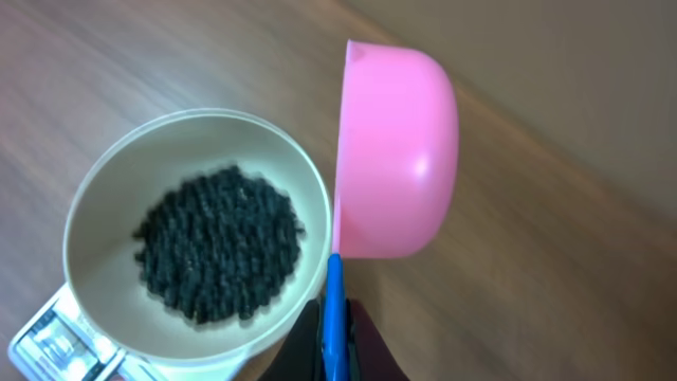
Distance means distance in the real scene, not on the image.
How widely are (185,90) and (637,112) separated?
0.439 meters

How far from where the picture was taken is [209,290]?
25.3 cm

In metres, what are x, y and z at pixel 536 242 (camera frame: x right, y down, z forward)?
(0.203, 0.053, 0.343)

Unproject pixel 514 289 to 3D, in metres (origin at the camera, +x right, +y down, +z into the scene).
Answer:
(0.172, 0.095, 0.326)

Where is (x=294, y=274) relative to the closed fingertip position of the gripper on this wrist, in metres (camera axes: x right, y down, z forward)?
(-0.031, 0.031, 0.172)

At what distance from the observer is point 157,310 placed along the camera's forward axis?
24.7 centimetres

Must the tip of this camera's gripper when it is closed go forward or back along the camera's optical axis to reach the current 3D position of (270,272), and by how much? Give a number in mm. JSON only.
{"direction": "forward", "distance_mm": 170}

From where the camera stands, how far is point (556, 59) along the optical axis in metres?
0.314

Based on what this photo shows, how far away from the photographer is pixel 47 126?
0.343 m

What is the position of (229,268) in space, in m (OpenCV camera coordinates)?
(-0.080, 0.059, 0.259)

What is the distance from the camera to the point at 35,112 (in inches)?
13.68

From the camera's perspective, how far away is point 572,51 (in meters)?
0.300

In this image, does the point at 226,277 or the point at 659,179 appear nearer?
the point at 226,277

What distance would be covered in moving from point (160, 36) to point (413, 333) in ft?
1.367

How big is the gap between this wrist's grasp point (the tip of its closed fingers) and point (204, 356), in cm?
15.0

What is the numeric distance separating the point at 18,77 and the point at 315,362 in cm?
46.9

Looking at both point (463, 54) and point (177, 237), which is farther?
point (463, 54)

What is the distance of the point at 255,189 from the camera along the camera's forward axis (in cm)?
28.2

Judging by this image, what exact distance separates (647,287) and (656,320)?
0.099ft

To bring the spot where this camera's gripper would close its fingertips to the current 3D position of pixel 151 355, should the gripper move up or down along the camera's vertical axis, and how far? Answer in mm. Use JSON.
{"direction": "down", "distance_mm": 61}

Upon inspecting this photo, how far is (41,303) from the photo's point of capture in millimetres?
290

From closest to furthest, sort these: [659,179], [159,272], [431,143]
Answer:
[431,143] → [159,272] → [659,179]

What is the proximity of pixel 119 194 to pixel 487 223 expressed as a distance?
0.327m

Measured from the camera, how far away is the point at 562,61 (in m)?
0.312

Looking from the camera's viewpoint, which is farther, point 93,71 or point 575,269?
point 93,71

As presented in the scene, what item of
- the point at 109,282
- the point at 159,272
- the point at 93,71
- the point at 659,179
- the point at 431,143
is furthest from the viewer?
the point at 93,71

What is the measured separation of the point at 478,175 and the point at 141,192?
1.046 ft
